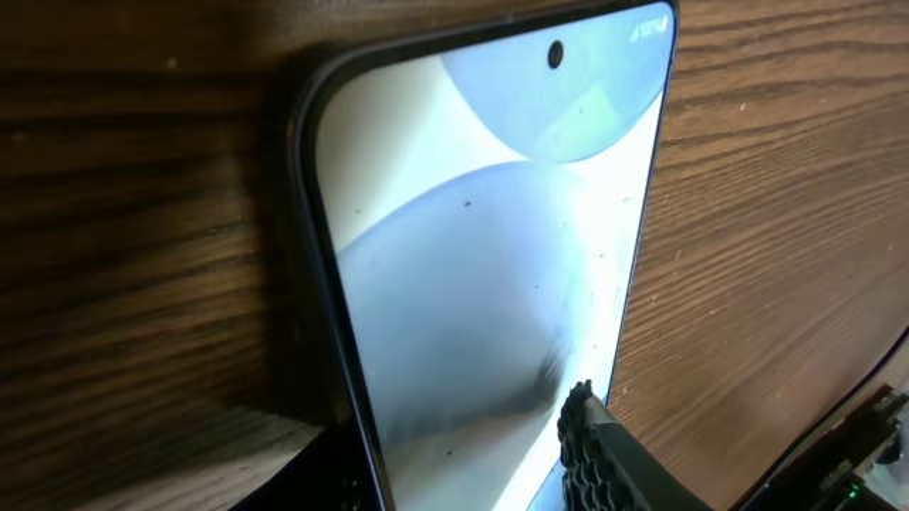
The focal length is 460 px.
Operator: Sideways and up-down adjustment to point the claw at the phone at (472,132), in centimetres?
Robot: 0.3 centimetres to the right / 5.9 centimetres up
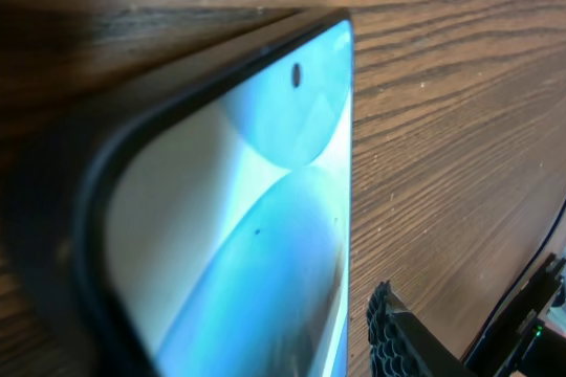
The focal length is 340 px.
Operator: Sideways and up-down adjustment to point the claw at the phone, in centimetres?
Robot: 1.5 centimetres to the left / 4.0 centimetres up
